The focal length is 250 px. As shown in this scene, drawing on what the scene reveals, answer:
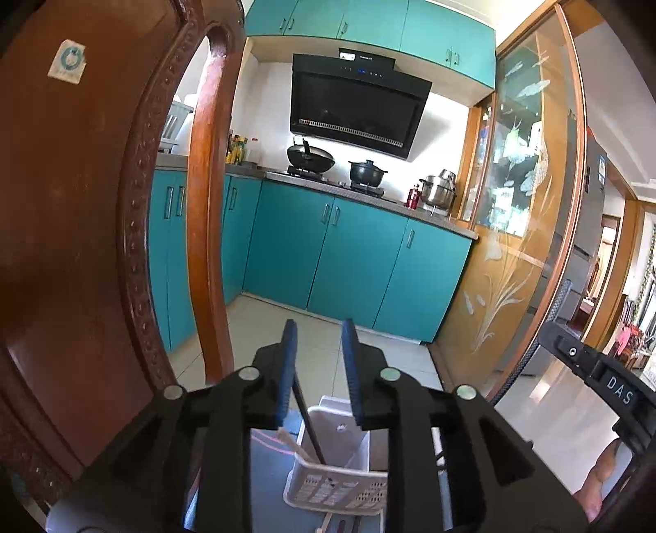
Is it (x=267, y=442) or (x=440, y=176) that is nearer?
(x=267, y=442)

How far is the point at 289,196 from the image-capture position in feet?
4.509

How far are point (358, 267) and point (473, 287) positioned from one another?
0.679 meters

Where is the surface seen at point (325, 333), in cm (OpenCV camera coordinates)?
(4.4, 40.2, 143.8)

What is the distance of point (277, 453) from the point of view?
0.956 ft

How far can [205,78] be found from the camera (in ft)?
0.625

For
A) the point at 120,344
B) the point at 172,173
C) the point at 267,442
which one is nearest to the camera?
the point at 120,344

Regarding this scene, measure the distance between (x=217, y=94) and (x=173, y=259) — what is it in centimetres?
71.3

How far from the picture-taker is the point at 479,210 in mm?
1327

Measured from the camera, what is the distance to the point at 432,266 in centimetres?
136.5

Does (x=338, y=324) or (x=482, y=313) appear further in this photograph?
(x=338, y=324)

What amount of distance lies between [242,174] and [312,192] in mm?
414

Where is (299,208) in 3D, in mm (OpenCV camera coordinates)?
(-100, -313, 1385)

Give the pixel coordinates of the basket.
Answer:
(328, 490)

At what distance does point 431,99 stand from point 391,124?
0.513 m

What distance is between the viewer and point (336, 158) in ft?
5.647

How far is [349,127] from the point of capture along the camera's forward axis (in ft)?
5.224

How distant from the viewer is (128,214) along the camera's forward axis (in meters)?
0.125
